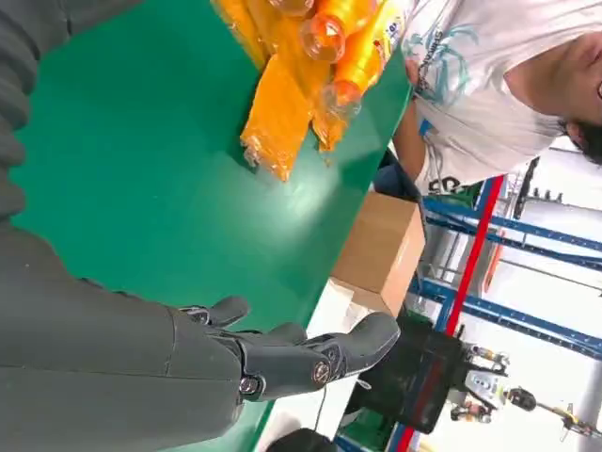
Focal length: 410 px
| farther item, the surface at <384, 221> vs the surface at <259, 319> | the surface at <384, 221> |
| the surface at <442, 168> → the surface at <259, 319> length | 56.9 cm |
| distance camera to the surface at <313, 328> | 88.6 cm |
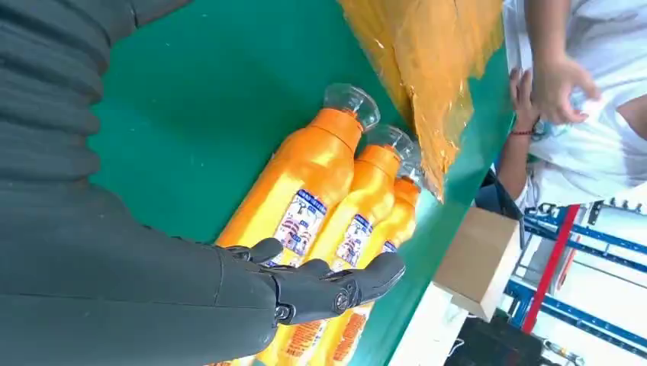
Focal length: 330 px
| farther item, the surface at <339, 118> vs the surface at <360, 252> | the surface at <360, 252> |
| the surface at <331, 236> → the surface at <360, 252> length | 5.2 cm |
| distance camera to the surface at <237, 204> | 32.1 cm |
